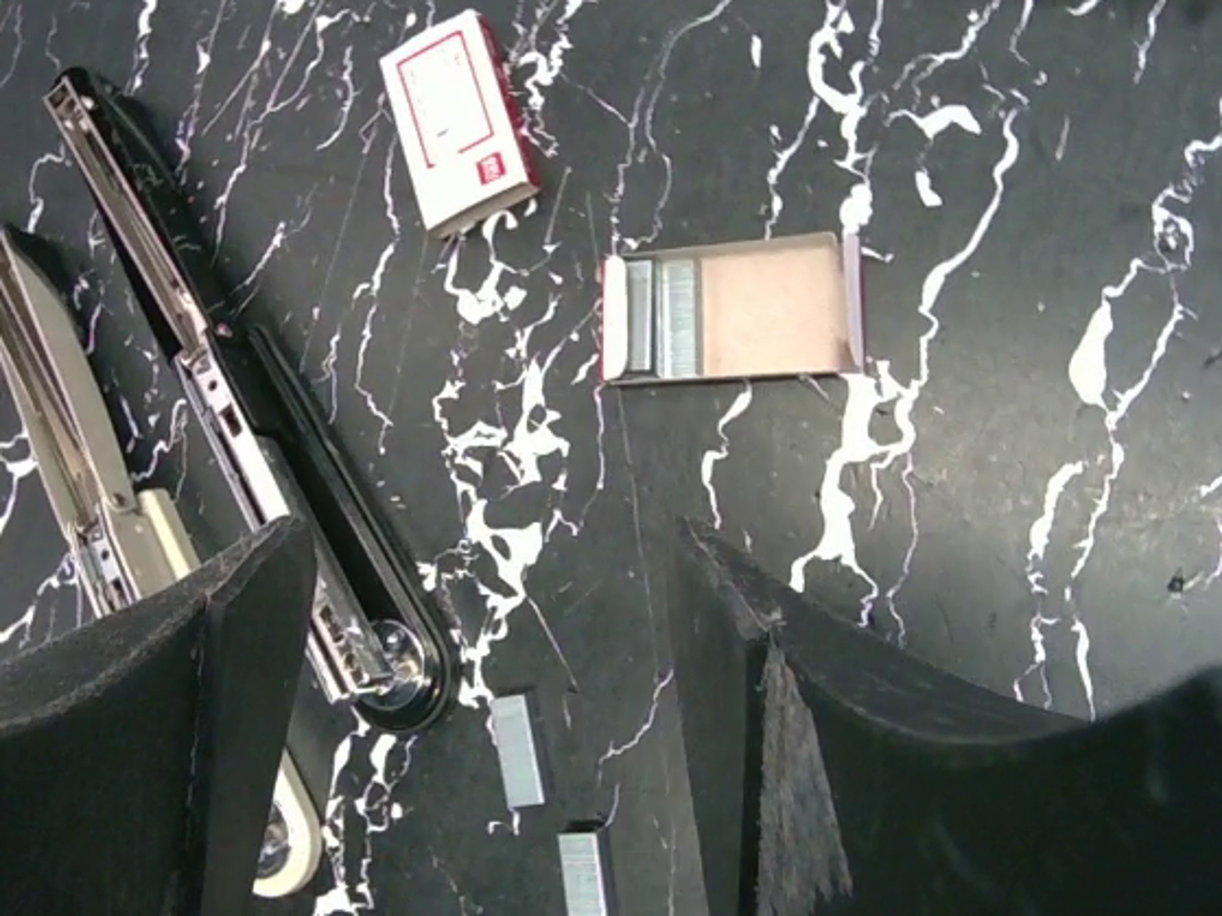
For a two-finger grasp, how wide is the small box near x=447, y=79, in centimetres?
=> 4.2 centimetres
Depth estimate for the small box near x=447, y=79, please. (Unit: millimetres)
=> 322 millimetres
